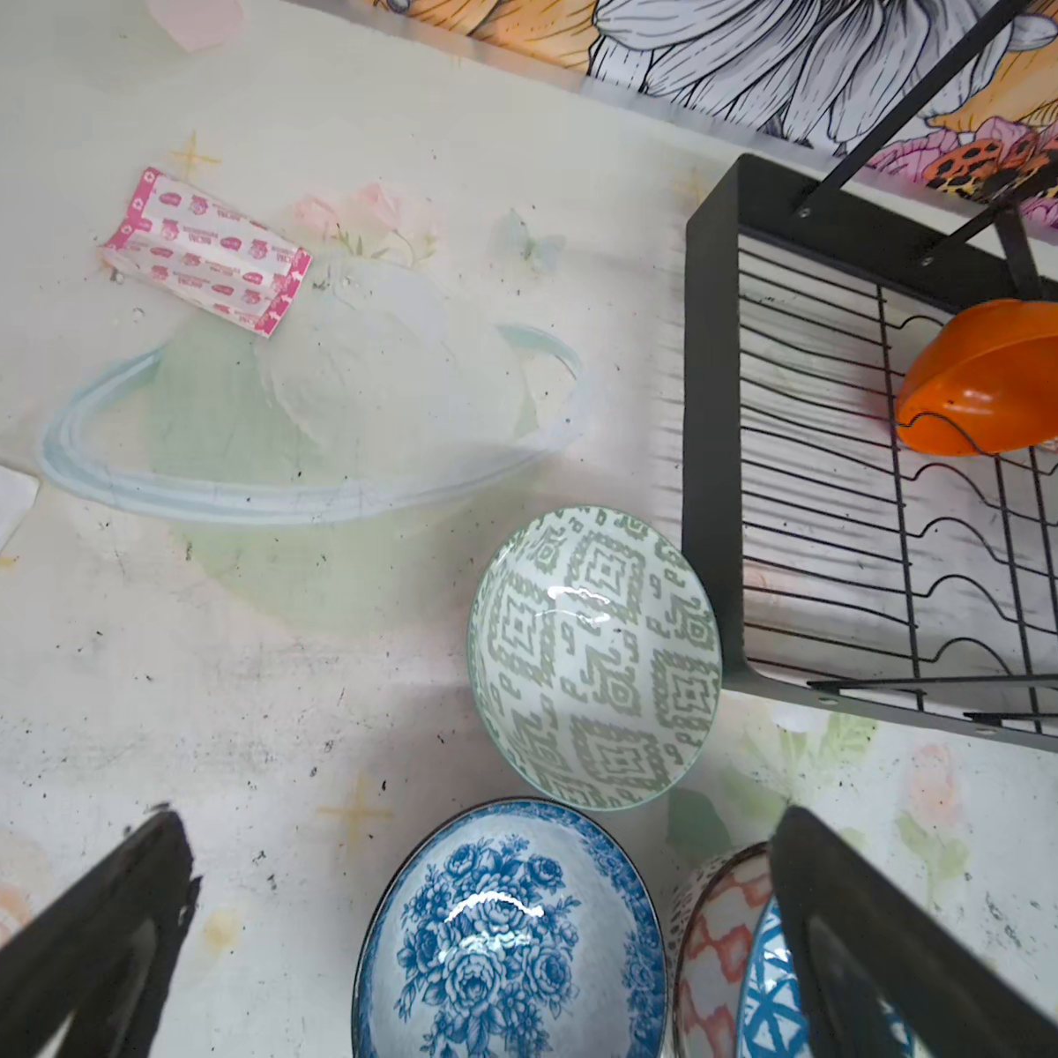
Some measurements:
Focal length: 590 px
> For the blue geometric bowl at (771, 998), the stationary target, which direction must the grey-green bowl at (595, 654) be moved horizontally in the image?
right
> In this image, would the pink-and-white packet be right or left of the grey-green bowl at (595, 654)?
left
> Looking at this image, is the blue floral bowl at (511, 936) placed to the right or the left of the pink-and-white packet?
right
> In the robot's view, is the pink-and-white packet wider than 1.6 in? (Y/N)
Y.
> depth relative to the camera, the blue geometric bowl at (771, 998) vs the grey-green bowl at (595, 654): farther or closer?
closer
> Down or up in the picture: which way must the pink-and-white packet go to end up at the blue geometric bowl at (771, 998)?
down
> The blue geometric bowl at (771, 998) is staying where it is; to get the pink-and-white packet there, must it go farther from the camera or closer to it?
closer
